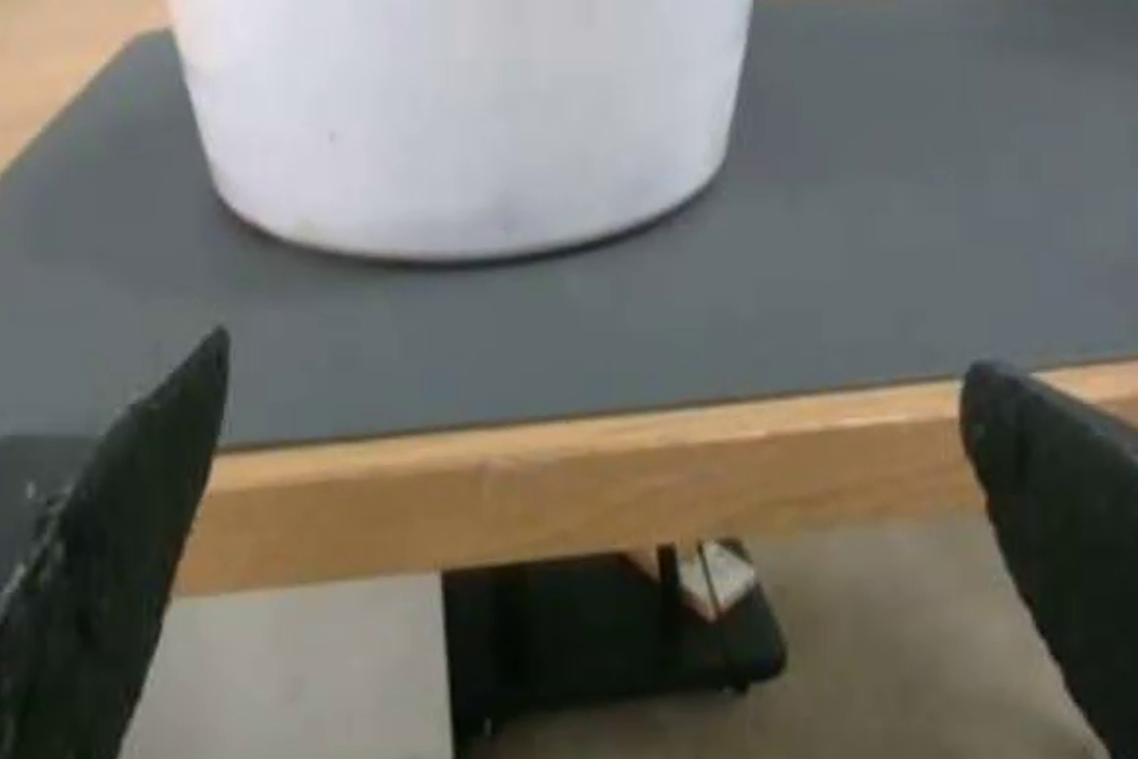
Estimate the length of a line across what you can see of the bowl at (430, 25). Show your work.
True size ≈ 18.1 cm
Endpoints: (169, 25), (748, 25)
Size in the image = 748 − 169 = 579 px
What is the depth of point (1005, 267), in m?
0.291
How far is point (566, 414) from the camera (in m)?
0.240
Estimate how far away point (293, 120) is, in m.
0.275
